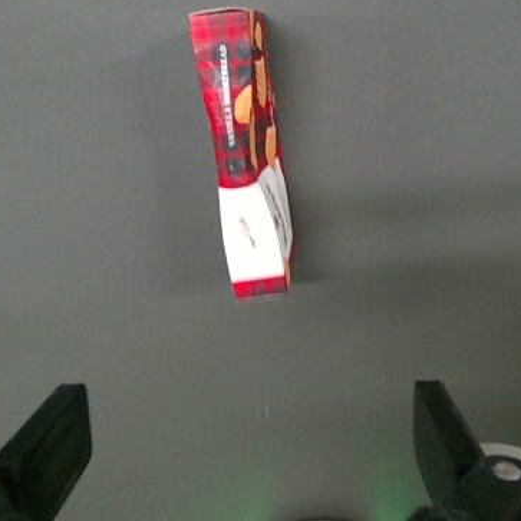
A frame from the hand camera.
- shift to point the fingers at the box @ (228, 35): Left: 2.7 centimetres / up: 13.2 centimetres
- fingertip approach distance the box @ (228, 35): 24.2 centimetres
